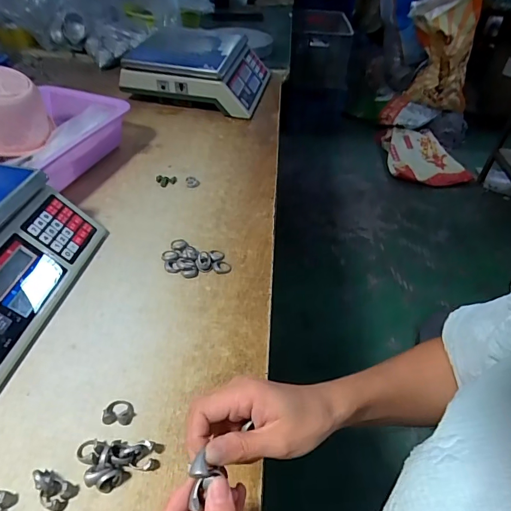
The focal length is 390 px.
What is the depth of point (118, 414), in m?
0.387
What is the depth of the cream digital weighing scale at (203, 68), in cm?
97.2
